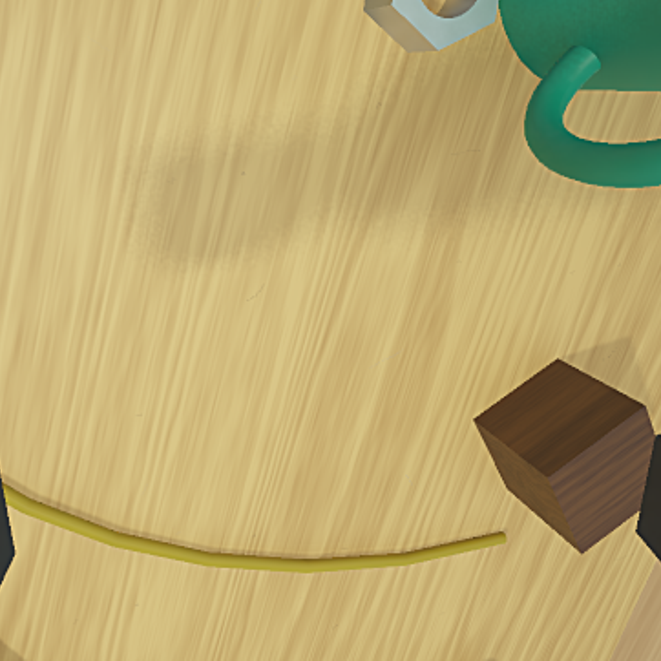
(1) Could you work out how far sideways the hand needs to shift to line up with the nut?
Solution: 0.031 m to the right
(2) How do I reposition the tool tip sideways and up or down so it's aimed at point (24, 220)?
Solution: 0.071 m to the left; 0.022 m up
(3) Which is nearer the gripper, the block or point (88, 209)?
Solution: point (88, 209)
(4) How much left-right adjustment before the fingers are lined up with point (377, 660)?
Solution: 0.041 m to the right
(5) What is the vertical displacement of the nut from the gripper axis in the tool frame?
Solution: 0.073 m up
